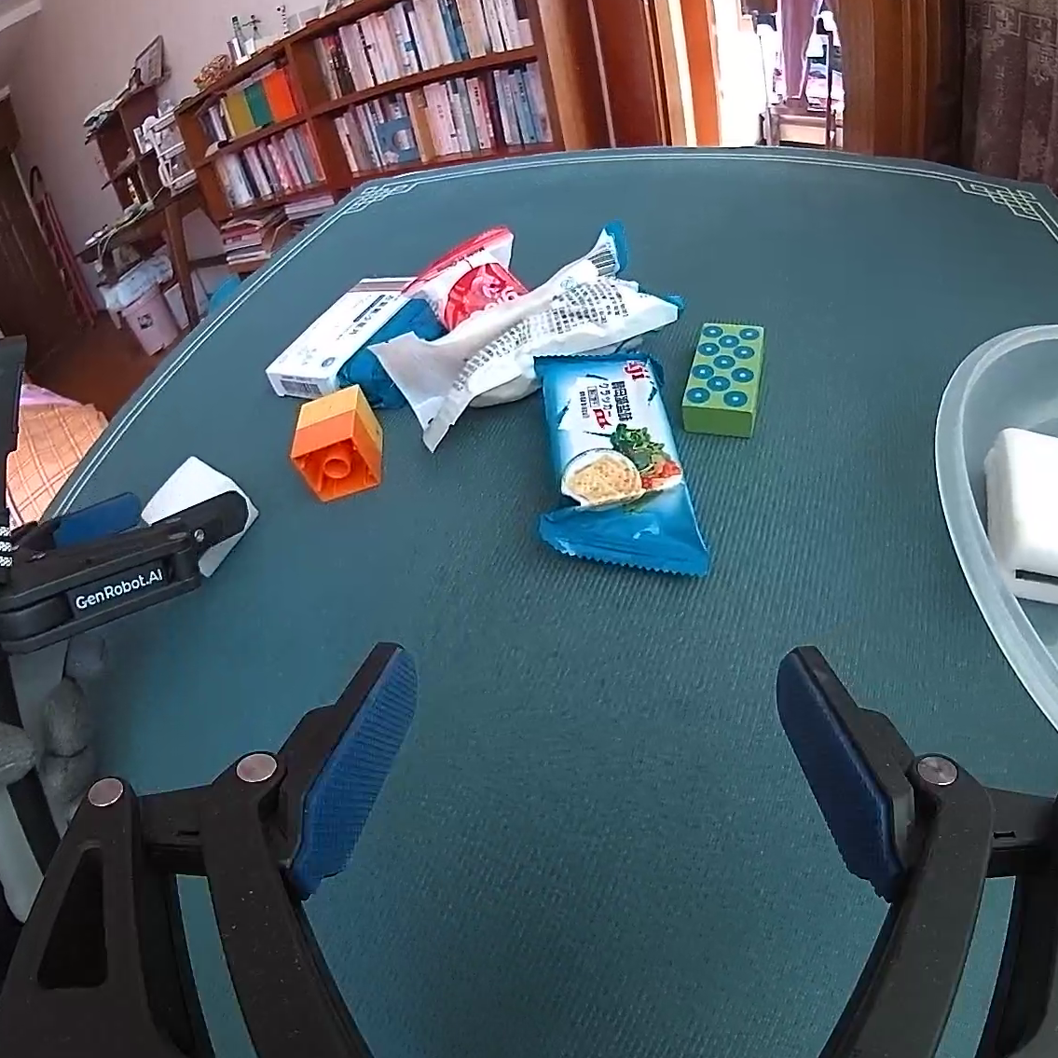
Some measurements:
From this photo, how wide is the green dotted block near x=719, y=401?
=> around 3.0cm
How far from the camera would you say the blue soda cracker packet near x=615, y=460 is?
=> around 20.3cm
